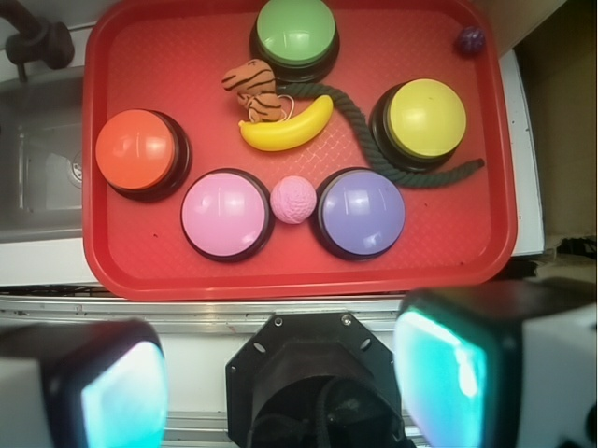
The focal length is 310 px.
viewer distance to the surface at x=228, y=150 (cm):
29.3
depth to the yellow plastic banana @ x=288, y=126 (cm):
27.3
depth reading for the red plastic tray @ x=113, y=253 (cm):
28.5
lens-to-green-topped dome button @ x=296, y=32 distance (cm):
26.6
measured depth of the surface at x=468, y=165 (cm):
28.9
